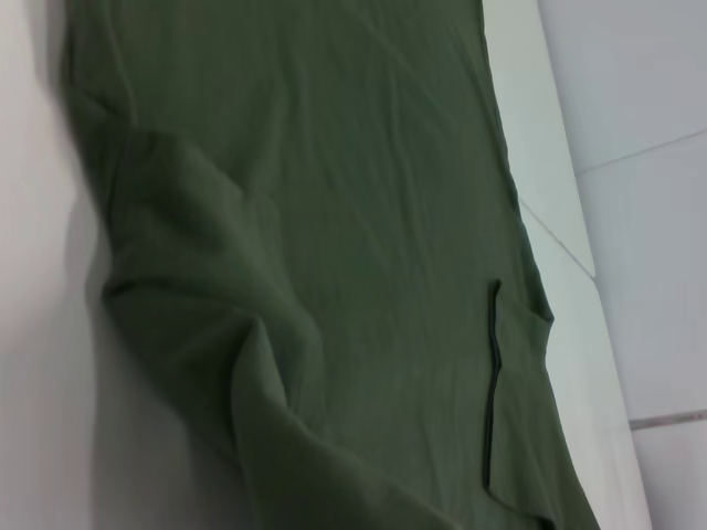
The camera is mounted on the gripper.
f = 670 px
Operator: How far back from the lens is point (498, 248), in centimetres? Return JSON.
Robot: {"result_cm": 57.7}
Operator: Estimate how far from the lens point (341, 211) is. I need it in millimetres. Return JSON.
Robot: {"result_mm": 357}
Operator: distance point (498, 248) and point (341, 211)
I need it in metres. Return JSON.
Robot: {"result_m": 0.257}
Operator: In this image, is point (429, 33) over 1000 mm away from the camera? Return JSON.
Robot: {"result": false}
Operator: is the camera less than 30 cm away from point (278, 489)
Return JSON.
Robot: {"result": true}
